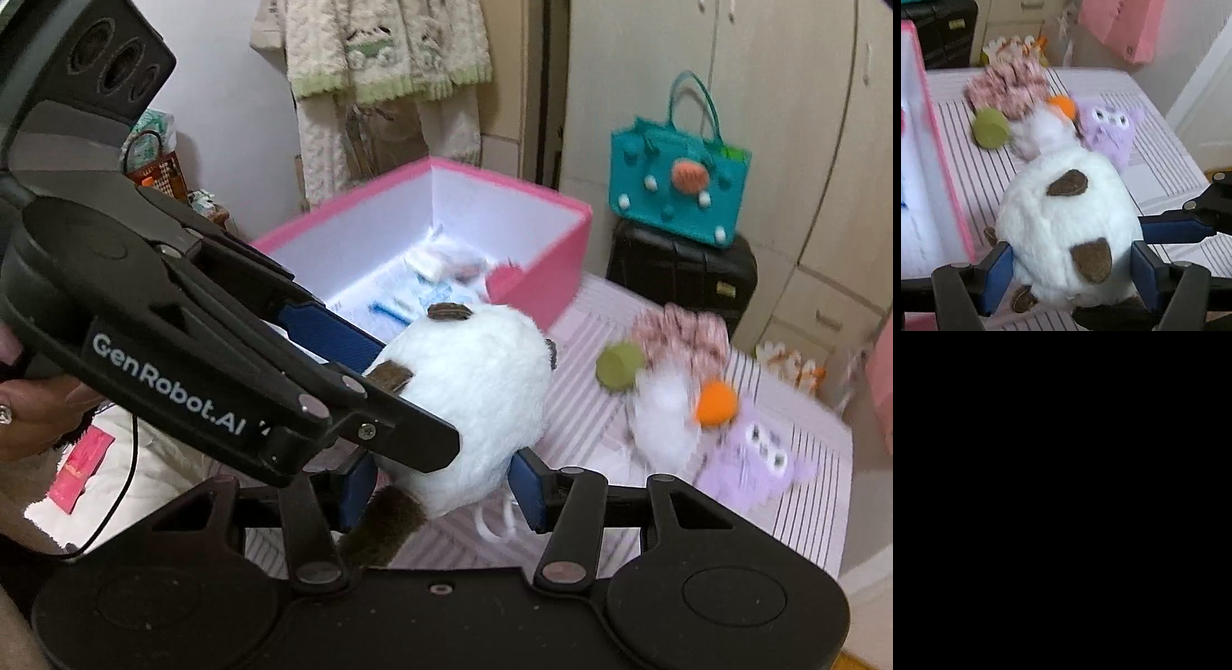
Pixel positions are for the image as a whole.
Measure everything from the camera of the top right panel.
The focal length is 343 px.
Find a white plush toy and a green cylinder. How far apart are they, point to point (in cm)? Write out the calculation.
White plush toy: pixel (1059, 225), depth ≈ 14.8 cm
Green cylinder: pixel (991, 129), depth ≈ 35.6 cm
Difference across the image ≈ 10.3 cm
Depth difference = 35.6 - 14.8 = 20.8 cm
Total distance = sqrt(difference across the image^2 + depth difference^2) = sqrt(10.3^2 + 20.8^2) = 23.2 cm
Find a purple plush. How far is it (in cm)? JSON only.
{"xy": [1107, 129], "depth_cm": 41.4}
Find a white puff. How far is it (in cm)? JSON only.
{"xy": [1039, 134], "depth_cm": 34.7}
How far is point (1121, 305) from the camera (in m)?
0.148
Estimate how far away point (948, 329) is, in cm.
6.8
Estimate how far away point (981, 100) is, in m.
0.392
